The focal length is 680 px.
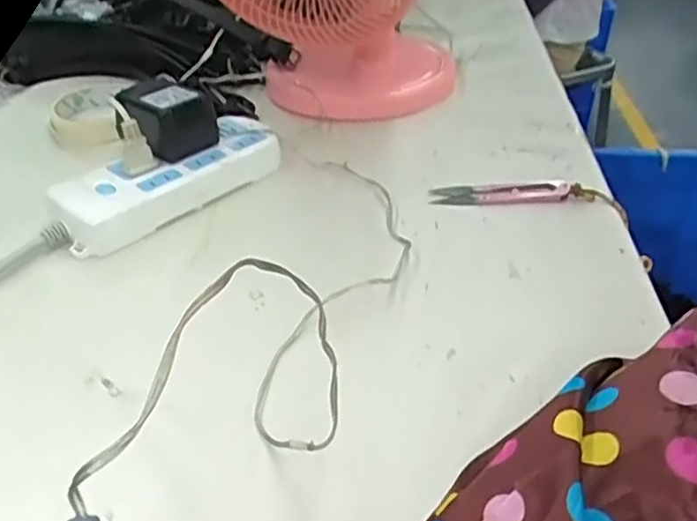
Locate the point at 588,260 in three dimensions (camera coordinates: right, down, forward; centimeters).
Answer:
(16.2, 0.0, 45.6)

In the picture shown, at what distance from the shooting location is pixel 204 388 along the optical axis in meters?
0.38

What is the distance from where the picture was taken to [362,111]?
0.74 meters

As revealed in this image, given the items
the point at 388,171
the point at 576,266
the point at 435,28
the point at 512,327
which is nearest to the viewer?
the point at 512,327

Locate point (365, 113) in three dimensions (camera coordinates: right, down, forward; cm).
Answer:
(1.9, -16.2, 74.3)

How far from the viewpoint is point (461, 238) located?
47.7cm

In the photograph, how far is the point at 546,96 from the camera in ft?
2.10

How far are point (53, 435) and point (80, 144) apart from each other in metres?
0.34

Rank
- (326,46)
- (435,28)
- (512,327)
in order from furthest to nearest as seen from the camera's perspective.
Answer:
1. (435,28)
2. (326,46)
3. (512,327)

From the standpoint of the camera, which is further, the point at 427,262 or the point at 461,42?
the point at 461,42

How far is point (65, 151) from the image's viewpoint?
61.2 cm

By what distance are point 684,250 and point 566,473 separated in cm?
109.7

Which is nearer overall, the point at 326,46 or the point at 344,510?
the point at 344,510

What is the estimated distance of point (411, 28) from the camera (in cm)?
81.2

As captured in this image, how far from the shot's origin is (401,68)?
764mm

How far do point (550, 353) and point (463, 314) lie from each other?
0.06 metres

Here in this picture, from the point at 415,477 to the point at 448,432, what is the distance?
0.104ft

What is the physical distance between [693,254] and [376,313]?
0.98m

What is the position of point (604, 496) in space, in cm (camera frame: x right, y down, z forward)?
(9.1, 8.4, 24.1)

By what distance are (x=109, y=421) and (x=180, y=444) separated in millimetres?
41

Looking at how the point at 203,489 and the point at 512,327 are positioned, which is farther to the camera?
the point at 512,327

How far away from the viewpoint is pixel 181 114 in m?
0.51

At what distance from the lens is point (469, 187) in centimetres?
52.8
